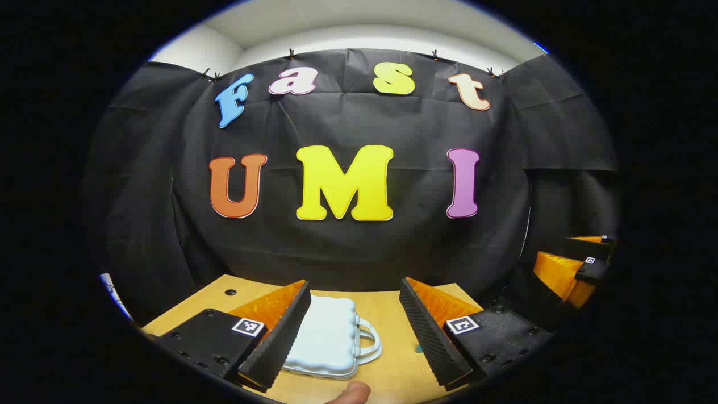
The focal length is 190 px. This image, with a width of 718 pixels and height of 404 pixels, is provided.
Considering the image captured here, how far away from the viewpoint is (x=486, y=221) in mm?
610

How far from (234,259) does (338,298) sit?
1.608ft

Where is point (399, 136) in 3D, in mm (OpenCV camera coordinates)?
(147, -276, 612)

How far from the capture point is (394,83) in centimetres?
60.0

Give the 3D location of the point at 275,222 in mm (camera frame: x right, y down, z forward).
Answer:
(-313, 86, 618)

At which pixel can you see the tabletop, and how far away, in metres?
[394, 308], 0.537 metres

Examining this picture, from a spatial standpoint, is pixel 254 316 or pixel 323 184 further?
pixel 323 184

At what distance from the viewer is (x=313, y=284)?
64.8 cm

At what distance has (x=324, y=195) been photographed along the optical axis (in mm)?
613

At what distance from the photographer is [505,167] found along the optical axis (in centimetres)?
58.5

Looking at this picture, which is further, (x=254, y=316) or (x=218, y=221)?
(x=218, y=221)

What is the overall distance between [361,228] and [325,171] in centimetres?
25.8

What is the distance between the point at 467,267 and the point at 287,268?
2.485ft

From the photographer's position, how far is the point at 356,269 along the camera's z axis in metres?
0.642

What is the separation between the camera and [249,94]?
58.7 cm

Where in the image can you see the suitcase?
(328, 338)

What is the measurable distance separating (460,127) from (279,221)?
0.853 metres

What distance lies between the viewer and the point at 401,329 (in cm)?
41.5
